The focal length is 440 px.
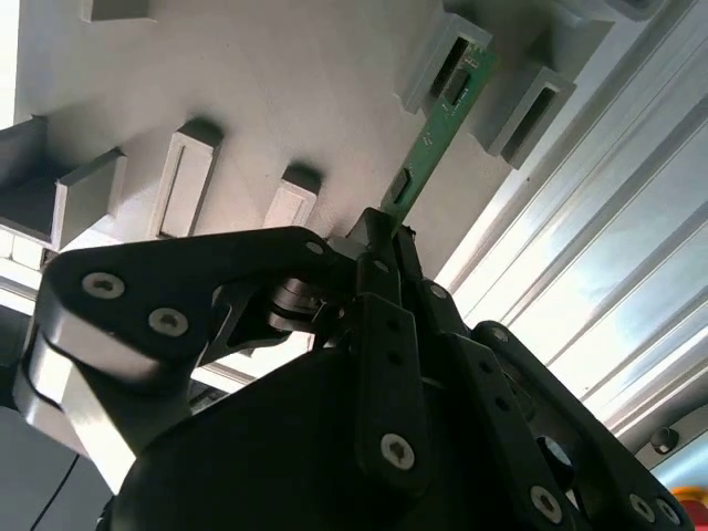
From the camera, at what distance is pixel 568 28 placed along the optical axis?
0.165 m

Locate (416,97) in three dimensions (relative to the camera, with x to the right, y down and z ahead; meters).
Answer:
(0.024, -0.062, 0.164)

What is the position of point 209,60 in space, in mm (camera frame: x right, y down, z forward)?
(-57, -81, 174)

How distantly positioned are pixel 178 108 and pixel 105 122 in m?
0.035

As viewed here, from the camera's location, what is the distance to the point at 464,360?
9.4 centimetres

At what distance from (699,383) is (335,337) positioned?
0.273 metres

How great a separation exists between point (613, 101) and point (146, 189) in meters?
0.210

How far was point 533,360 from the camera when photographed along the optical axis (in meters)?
0.119

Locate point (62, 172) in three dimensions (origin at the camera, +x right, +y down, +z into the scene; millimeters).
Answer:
(-134, -42, 201)

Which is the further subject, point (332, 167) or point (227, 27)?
point (332, 167)

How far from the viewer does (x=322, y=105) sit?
181 mm

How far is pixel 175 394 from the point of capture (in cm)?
7.4

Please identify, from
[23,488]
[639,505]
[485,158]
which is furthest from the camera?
[23,488]

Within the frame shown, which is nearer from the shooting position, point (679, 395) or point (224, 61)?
point (224, 61)

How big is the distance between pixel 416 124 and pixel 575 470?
0.138 m

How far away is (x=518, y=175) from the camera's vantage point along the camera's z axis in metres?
0.201

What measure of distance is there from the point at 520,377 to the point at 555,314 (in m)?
0.146

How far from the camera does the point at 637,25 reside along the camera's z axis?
0.167 m

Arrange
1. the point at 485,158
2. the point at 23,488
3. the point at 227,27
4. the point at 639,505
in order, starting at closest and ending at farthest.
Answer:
the point at 639,505 → the point at 227,27 → the point at 485,158 → the point at 23,488

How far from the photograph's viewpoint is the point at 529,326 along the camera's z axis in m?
0.247

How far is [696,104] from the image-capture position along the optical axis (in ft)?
0.595

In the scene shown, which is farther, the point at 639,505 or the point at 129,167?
the point at 129,167

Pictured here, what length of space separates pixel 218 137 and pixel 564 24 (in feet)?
0.476
